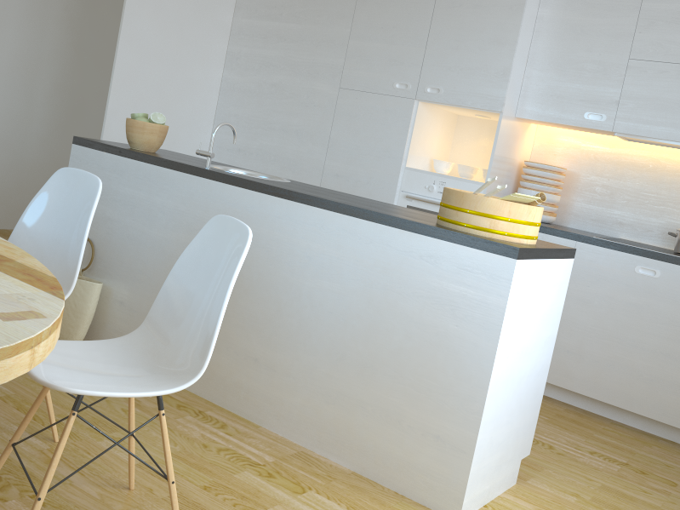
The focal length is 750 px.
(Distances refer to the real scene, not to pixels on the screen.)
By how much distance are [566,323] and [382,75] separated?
1.95 m

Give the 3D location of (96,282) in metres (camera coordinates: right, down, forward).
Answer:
(-1.15, 0.13, 3.61)

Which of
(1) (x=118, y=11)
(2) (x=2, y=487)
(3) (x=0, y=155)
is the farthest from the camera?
(1) (x=118, y=11)

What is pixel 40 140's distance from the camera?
20.0 feet

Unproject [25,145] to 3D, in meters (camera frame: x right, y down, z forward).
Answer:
(-2.49, -0.87, 6.00)

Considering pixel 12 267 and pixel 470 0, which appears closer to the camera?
pixel 12 267

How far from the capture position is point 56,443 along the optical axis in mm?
2583

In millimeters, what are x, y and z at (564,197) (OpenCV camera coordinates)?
(1435, -370, 4759)

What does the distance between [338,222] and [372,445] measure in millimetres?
827

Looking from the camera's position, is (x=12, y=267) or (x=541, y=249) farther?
(x=541, y=249)

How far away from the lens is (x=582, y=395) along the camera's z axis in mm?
4211

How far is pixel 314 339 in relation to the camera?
115 inches

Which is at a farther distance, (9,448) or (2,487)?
(2,487)

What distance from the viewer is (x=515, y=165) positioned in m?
4.72

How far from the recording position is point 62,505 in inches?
87.0

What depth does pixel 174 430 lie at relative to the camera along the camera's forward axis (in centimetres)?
287

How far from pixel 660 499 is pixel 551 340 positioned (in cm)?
85

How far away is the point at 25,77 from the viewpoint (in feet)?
19.2

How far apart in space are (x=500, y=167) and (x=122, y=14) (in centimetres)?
261

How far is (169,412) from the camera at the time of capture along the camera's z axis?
3029mm

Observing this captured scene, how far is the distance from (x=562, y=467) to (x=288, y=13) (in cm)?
358

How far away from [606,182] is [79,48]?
14.0 ft

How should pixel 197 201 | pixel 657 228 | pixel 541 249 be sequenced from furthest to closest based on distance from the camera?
pixel 657 228 → pixel 197 201 → pixel 541 249
